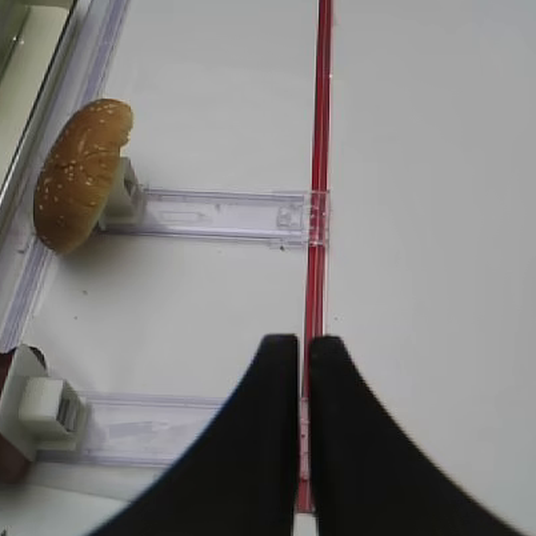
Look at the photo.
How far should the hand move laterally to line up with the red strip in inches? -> 0.3 to the right
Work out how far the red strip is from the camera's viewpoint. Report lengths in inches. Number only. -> 14.5
